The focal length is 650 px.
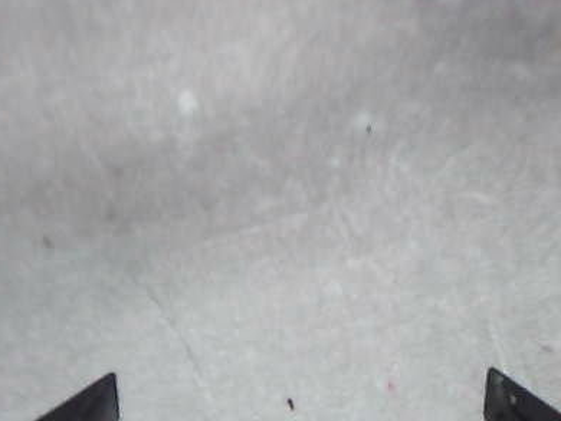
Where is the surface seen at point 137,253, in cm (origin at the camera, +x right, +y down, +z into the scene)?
(-6.2, 1.9, 28.3)

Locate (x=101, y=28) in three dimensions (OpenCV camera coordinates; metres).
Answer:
(-0.078, -0.080, 0.293)

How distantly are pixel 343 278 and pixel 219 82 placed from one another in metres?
0.10

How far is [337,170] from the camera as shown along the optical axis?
0.29 metres

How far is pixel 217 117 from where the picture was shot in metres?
0.29

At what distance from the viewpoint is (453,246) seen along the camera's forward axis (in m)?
0.28

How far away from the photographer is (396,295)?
28.1 centimetres

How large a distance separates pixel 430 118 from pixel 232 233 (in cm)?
10.1

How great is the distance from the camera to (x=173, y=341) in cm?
28.0

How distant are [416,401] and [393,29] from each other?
0.16 meters

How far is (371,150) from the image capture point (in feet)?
0.94

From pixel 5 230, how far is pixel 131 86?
82 millimetres

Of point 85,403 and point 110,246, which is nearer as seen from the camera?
point 85,403

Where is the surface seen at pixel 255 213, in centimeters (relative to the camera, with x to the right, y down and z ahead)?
(-1.1, 0.1, 28.5)

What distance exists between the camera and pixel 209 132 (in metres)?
0.29

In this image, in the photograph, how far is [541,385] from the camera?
0.28 metres

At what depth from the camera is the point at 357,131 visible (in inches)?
11.35

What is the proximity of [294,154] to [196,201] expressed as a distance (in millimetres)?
47

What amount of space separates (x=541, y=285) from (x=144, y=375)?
0.18 meters

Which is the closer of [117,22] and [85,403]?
[85,403]

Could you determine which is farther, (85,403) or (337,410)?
(337,410)
